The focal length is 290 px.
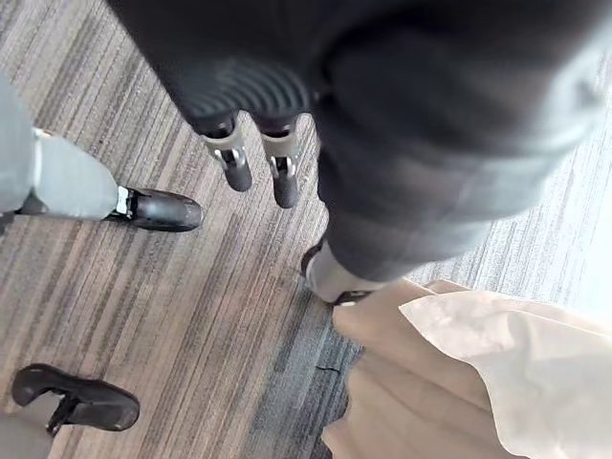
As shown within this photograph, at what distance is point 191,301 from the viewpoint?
0.52m

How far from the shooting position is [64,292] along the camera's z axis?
0.44 metres

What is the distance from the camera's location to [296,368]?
2.003 feet

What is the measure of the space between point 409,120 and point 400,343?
15.34 inches

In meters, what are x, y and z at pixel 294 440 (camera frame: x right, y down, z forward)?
(-0.046, 0.431, 0.618)

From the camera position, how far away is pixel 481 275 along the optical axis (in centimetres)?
88.8

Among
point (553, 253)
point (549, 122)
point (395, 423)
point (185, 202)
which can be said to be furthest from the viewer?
point (553, 253)

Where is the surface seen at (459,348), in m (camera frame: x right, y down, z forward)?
(0.140, 0.106, 0.281)

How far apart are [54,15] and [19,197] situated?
0.42 metres

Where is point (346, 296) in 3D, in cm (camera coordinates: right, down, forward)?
(1.2, 2.2, 11.1)

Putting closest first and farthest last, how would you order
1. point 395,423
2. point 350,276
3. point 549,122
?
point 549,122 < point 350,276 < point 395,423

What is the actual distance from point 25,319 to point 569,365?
2.185 feet

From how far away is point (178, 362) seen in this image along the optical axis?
51.5cm

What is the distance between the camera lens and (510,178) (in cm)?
6.1

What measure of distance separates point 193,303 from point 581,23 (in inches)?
22.16

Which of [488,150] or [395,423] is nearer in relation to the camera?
[488,150]

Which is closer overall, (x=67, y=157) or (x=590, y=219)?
(x=67, y=157)

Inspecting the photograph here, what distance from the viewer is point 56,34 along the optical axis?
0.42m

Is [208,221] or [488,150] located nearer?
[488,150]

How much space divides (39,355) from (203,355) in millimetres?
239

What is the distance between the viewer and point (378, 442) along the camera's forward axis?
0.38m

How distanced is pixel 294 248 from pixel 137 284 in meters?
0.28

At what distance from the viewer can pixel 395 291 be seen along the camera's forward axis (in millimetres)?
439
